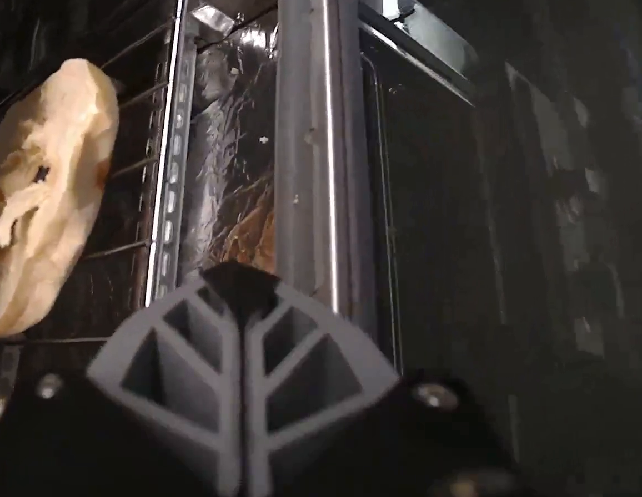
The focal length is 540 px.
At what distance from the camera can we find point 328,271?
0.570 feet

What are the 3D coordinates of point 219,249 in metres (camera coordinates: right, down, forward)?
(-0.042, 0.002, 0.234)

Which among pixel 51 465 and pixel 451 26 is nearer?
pixel 51 465

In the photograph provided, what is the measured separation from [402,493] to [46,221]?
128 mm

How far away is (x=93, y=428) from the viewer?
6.8 centimetres

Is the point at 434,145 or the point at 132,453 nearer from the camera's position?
the point at 132,453

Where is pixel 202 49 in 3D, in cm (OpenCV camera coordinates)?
(-6.0, -10.2, 26.5)

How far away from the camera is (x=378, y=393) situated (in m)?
0.081

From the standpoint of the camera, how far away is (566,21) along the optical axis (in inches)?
7.64

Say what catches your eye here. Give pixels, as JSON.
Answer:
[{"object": "wire rack", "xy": [153, 177]}]

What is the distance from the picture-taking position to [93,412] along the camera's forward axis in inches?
2.80

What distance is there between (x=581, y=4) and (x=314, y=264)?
0.135 m

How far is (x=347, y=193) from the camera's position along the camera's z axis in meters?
0.183

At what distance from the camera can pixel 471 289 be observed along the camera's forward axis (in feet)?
0.712

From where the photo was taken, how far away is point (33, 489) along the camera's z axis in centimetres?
5.7

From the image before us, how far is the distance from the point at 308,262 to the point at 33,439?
0.117m

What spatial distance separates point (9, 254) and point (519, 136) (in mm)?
190

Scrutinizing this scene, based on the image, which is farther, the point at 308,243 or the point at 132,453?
the point at 308,243
